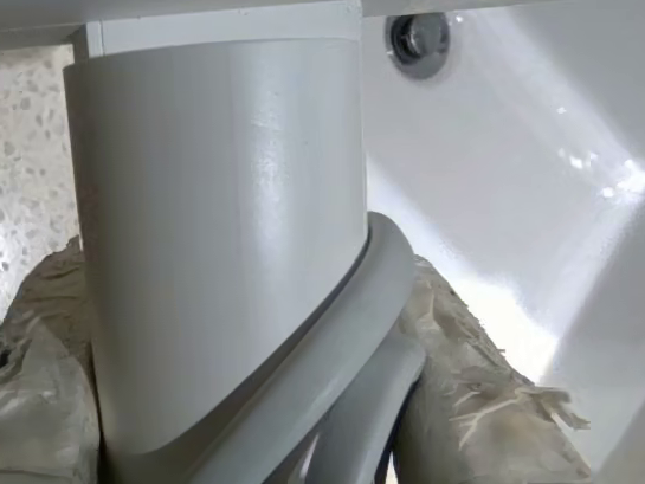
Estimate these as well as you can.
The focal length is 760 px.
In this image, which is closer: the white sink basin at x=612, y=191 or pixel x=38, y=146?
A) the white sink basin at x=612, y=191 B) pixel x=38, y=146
B)
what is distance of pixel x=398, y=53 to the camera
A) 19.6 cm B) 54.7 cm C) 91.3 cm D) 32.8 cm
B)
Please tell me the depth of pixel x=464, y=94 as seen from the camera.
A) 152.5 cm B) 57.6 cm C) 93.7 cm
B)
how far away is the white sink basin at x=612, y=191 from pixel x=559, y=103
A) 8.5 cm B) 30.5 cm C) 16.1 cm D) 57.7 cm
A)
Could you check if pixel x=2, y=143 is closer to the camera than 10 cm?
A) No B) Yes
A)
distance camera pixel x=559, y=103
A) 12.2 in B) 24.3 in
B)
